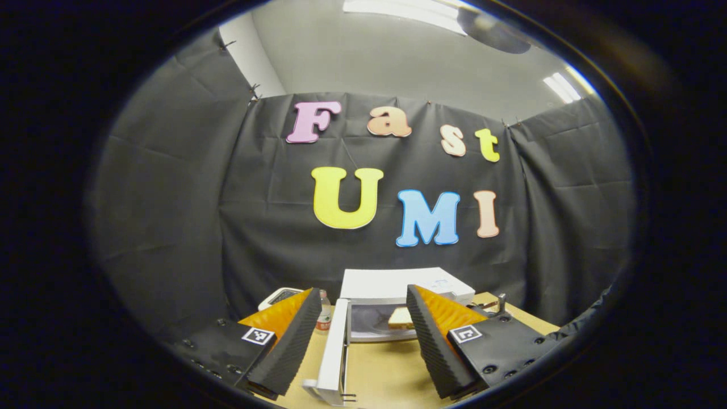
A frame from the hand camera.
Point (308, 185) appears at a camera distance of 83.4 cm.
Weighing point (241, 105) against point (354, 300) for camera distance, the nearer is point (354, 300).
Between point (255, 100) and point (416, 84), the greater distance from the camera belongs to point (416, 84).
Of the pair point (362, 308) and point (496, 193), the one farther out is point (496, 193).
